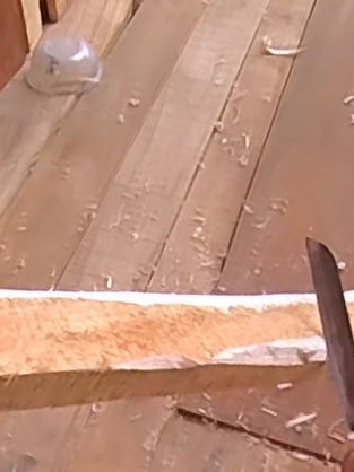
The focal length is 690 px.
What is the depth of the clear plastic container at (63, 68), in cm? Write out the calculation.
Edges: (25, 72), (102, 72)
Physical size ≈ 10.2 cm
Apparent size = 102 - 25 = 77 px
Distance from the camera = focal length · physical size / apparent size = 690 · 10.2 / 77 = 91.4 cm
